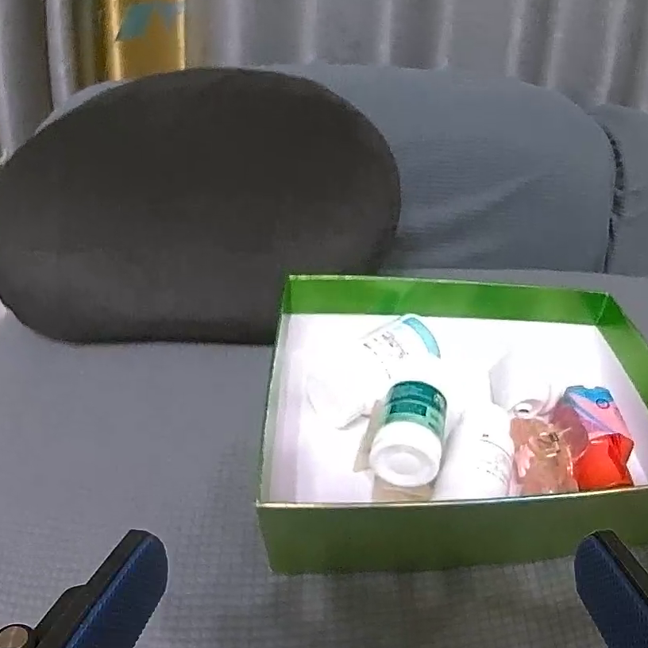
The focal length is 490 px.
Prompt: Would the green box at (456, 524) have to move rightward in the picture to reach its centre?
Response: no

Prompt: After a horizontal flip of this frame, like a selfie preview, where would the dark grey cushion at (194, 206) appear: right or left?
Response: right

